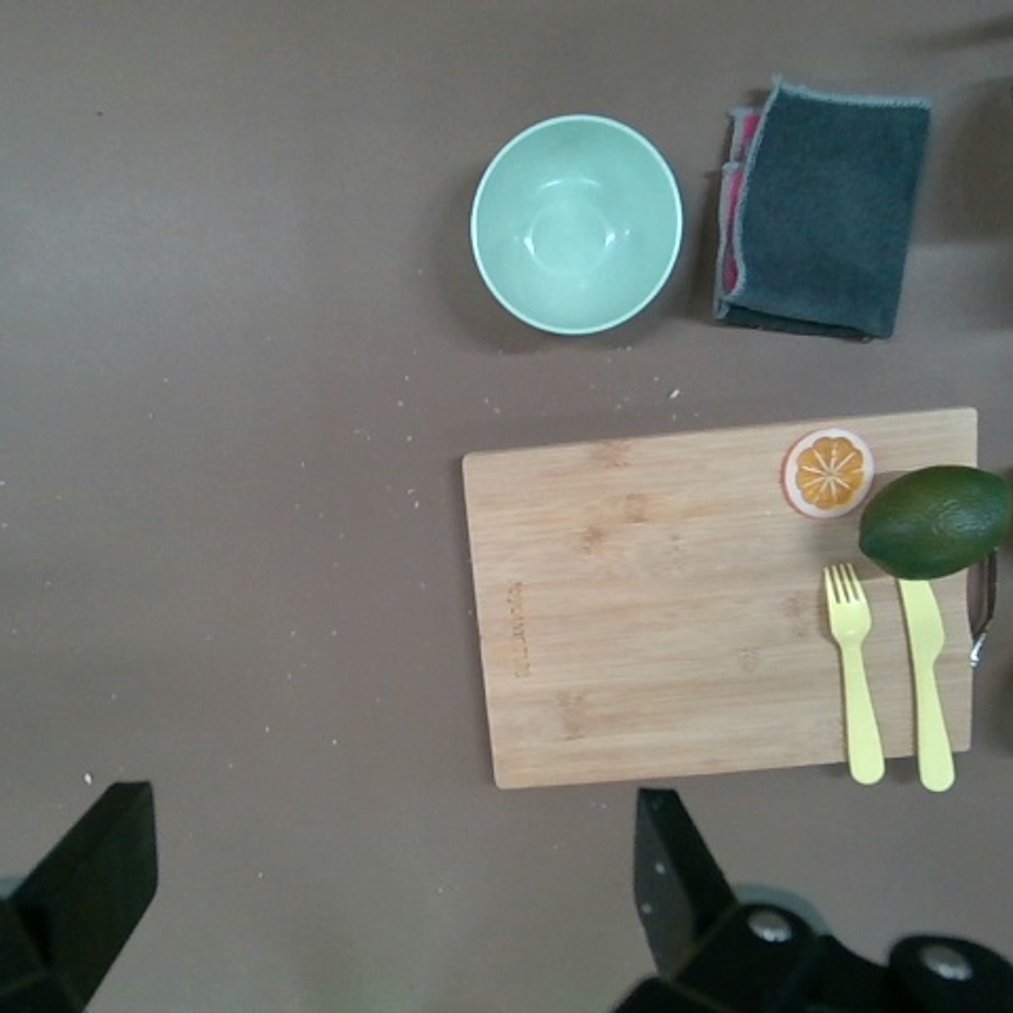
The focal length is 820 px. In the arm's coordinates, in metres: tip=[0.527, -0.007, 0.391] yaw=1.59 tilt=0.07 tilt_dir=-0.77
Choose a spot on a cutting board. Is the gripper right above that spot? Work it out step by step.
Cutting board: pixel (651, 606)
Where the gripper would land: (464, 504)
Error right in the picture: about 0.124 m
Error up in the picture: about -0.070 m
Picture right, in the arm's axes = (cos(yaw), sin(yaw)) = (cos(1.59), sin(1.59)) = (-0.019, 1.000)
Picture up, in the arm's axes = (-sin(yaw), cos(yaw)) = (-1.000, -0.019)
Move = error right * picture right + error up * picture up = 0.124 * (-0.019, 1.000) + (-0.070) * (-1.000, -0.019) = (0.068, 0.125) m
Goal = tip + move = (0.527, -0.007) + (0.068, 0.125) = (0.595, 0.118) m
Distance to move = sqrt(0.068^2 + 0.125^2) = 0.142 m
Lined up (within 0.02 m)? 0.142 >= 0.02, so no
